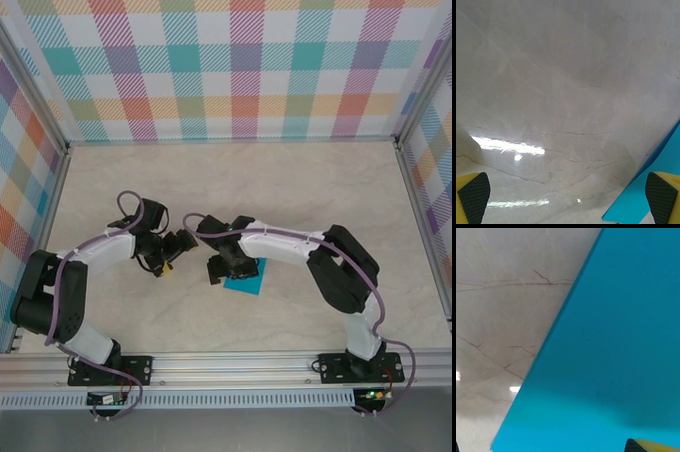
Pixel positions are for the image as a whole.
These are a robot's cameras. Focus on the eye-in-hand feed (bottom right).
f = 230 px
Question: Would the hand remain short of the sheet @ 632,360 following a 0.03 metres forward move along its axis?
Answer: no

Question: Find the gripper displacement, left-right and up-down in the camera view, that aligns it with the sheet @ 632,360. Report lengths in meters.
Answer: right 0.038 metres / up 0.033 metres

